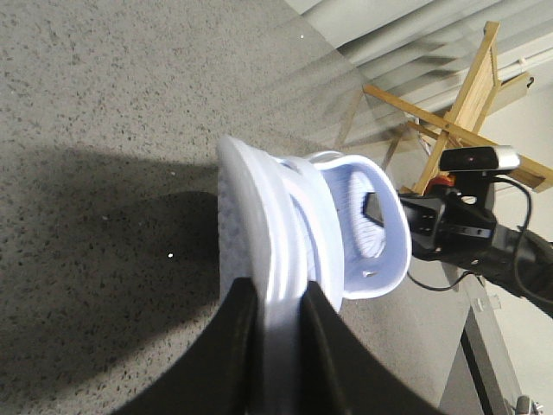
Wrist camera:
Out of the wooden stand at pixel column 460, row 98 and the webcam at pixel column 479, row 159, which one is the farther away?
The wooden stand.
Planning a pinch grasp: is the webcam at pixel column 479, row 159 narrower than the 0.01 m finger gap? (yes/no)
No.
